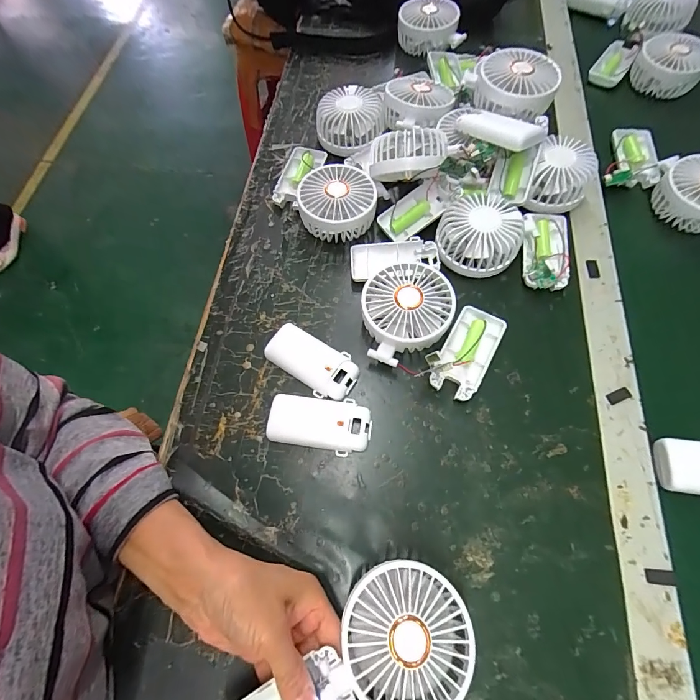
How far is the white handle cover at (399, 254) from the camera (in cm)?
38.9
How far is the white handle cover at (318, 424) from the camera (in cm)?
32.5
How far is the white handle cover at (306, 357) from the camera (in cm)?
34.9
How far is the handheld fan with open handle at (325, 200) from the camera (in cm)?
41.4
